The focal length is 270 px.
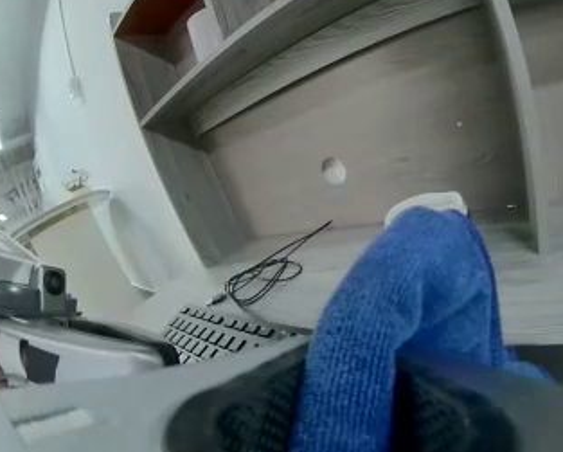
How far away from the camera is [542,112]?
0.221m

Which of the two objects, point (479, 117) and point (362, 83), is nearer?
point (479, 117)

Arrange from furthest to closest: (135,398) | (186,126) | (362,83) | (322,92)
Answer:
(186,126) > (322,92) > (362,83) > (135,398)

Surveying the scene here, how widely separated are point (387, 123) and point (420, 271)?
0.351 m

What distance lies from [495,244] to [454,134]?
165mm

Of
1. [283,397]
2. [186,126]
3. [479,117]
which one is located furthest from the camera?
[186,126]

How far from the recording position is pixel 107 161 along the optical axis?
1.302 metres

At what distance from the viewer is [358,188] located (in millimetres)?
453

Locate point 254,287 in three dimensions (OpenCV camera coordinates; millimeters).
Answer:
(-43, 95, 430)

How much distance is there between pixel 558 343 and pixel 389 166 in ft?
1.095

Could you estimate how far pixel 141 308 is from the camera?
570mm

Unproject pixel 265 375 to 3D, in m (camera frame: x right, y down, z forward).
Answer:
(-0.006, 0.046, 0.080)

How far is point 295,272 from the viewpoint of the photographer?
422 millimetres

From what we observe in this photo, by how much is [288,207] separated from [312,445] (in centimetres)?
51.8

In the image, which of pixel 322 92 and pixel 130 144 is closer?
pixel 322 92

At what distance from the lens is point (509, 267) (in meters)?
0.210

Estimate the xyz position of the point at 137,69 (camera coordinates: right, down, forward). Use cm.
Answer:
(-33.0, -32.9, 53.1)

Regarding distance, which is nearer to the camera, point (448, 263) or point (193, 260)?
point (448, 263)

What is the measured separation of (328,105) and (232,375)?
0.426 meters

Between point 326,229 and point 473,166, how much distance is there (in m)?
0.296

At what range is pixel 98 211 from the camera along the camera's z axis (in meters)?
1.775

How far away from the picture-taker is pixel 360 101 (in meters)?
0.379

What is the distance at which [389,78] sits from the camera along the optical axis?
13.10 inches
